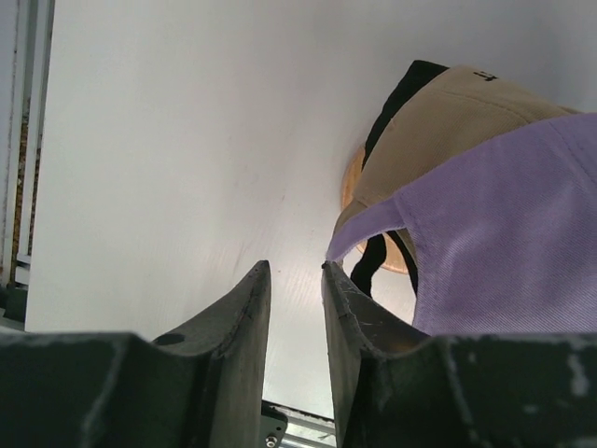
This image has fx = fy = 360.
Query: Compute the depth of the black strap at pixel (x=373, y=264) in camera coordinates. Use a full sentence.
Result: From the lens, the black strap at pixel (x=373, y=264) is about 20.8 centimetres away.
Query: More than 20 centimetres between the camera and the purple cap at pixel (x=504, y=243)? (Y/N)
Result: N
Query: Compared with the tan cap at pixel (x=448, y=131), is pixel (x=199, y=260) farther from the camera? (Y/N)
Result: Y
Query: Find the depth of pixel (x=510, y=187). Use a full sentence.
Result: Relative to the camera, pixel (x=510, y=187) sits at a depth of 14.1 centimetres.
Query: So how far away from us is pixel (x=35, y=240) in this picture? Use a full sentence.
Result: The distance between the camera and pixel (x=35, y=240) comes out to 39.7 centimetres.
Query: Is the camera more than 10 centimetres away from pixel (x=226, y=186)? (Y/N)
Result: Y
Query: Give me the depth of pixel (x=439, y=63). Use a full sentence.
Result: Along the camera's viewing axis, pixel (x=439, y=63) is 32.5 centimetres out.
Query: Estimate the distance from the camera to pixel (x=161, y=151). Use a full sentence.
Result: The distance from the camera to pixel (x=161, y=151) is 36.0 centimetres.
